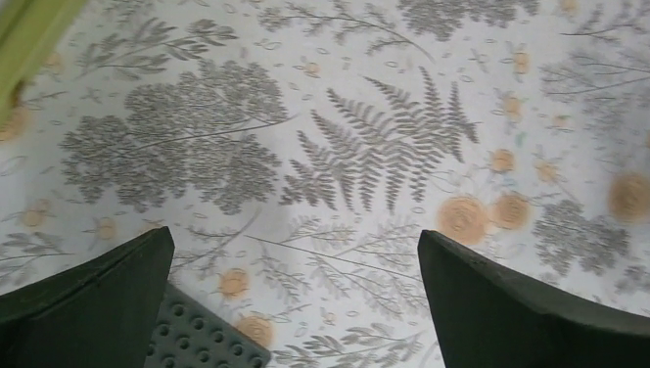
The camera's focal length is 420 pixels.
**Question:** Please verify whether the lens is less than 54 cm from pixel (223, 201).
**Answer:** yes

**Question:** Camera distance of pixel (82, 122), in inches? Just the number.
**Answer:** 10.6

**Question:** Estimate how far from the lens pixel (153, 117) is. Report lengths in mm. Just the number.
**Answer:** 279

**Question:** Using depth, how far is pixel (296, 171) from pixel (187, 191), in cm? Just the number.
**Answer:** 7.6

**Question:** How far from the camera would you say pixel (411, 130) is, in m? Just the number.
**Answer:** 0.315

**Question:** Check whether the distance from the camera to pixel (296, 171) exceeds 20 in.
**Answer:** no

